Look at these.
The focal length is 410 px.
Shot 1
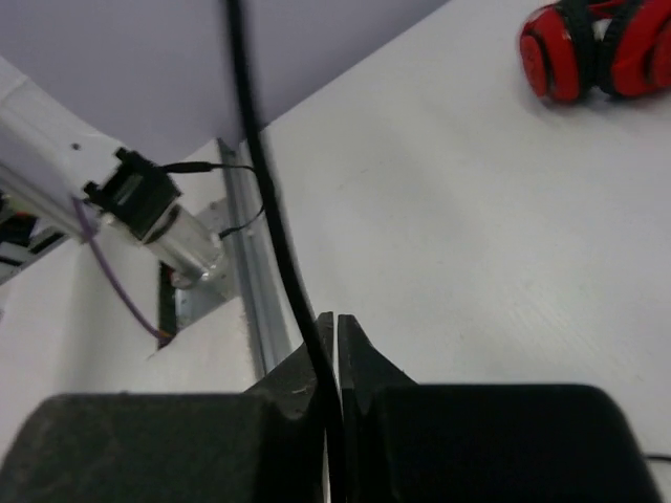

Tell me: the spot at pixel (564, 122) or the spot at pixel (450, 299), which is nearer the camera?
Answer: The spot at pixel (450, 299) is nearer.
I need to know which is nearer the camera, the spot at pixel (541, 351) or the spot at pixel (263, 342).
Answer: The spot at pixel (541, 351) is closer to the camera.
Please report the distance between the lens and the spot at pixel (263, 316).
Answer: It's about 437 mm away.
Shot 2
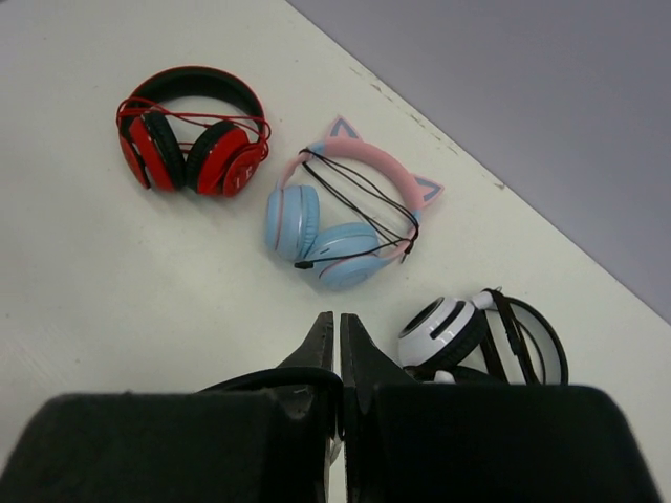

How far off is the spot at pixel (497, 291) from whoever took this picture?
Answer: 477 mm or so.
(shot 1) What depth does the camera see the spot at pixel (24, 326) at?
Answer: Looks like 672 mm.
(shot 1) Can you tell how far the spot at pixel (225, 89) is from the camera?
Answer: 680 mm from the camera.
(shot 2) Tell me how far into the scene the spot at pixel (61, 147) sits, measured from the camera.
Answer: 485 mm or so.
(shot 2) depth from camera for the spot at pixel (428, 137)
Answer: Depth: 595 mm.
